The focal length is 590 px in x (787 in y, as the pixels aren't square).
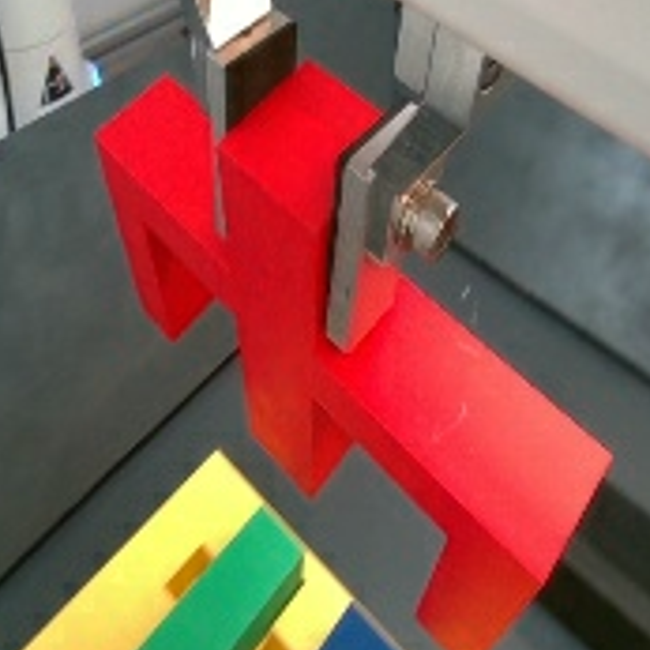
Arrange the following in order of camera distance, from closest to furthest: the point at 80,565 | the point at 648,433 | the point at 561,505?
the point at 561,505, the point at 80,565, the point at 648,433

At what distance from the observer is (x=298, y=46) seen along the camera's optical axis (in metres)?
0.615

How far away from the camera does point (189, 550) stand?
0.374 metres

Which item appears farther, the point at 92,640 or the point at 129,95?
the point at 129,95

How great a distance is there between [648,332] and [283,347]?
0.531m

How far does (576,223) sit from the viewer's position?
62.2 centimetres

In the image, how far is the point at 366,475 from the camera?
490mm

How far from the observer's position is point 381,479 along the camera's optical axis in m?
0.490

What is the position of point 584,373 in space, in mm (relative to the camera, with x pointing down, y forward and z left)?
(36, 584, -245)

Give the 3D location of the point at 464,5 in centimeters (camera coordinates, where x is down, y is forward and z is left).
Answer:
(-2.9, 7.5, -1.7)

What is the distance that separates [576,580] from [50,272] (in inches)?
16.33

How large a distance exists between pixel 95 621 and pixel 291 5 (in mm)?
477

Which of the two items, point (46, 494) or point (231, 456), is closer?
point (46, 494)

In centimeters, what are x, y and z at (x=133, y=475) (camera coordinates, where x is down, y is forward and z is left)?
(9.2, 46.2, 15.6)

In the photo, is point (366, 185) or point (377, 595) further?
point (377, 595)

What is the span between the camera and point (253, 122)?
136 mm

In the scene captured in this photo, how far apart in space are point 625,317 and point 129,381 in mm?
466

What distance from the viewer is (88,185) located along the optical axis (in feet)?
1.504

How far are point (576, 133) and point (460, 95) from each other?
586mm

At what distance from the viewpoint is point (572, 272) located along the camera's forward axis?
617 mm

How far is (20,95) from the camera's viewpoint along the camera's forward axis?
561mm

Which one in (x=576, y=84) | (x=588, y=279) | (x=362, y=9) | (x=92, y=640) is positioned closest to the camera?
(x=576, y=84)

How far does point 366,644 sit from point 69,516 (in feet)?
0.816
